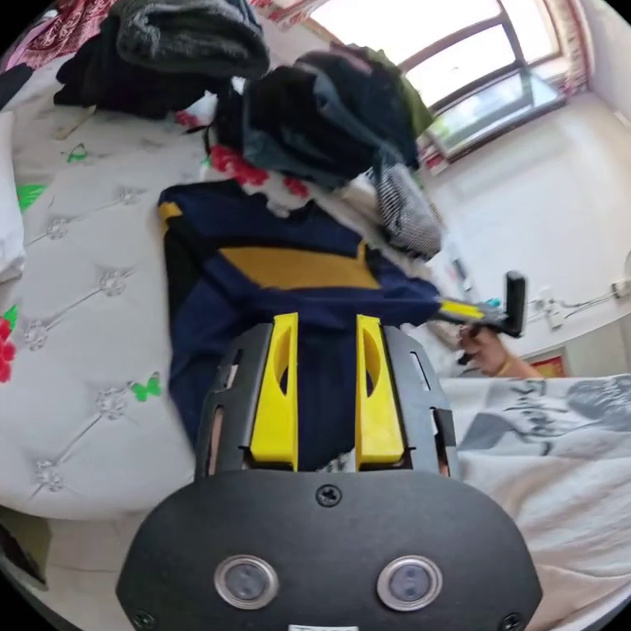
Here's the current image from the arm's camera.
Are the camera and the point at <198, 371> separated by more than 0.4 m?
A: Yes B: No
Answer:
B
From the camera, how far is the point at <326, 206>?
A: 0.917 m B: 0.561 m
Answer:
B
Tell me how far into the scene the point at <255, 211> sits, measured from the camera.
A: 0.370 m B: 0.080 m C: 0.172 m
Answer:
A
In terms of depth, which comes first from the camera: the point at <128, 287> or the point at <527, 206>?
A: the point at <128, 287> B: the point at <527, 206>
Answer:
A
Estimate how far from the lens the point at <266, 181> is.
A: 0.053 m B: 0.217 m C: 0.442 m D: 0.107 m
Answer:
C
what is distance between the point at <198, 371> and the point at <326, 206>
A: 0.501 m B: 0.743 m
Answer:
A
